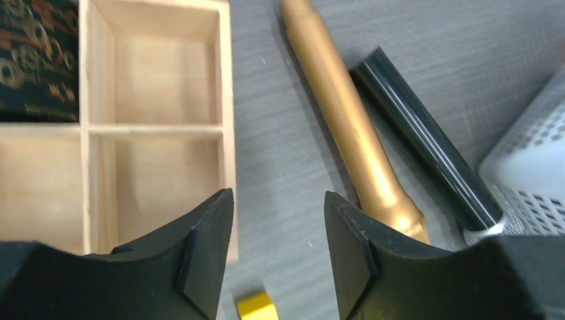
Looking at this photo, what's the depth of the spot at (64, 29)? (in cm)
14.8 cm
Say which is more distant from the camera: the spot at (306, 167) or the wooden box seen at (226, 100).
the spot at (306, 167)
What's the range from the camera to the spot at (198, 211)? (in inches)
4.3 in
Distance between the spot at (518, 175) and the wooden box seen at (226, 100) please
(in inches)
10.1 in
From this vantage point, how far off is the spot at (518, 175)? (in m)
0.249 m
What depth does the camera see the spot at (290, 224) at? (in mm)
236 mm
